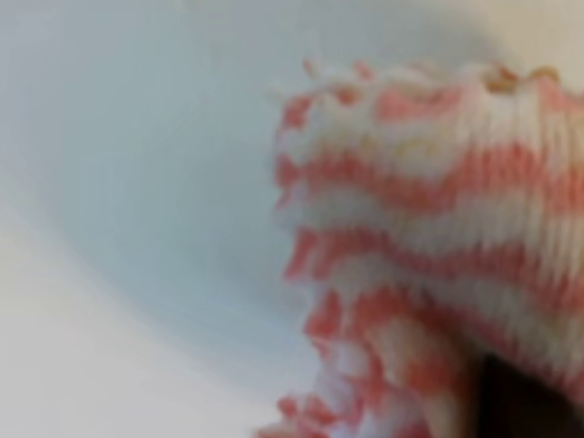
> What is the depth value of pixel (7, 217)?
~6.9 inches
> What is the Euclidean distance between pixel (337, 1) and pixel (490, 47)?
~1.6 inches
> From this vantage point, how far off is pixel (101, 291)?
~7.0 inches
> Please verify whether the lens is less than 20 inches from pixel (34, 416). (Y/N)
Y
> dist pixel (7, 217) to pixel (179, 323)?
~2.1 inches
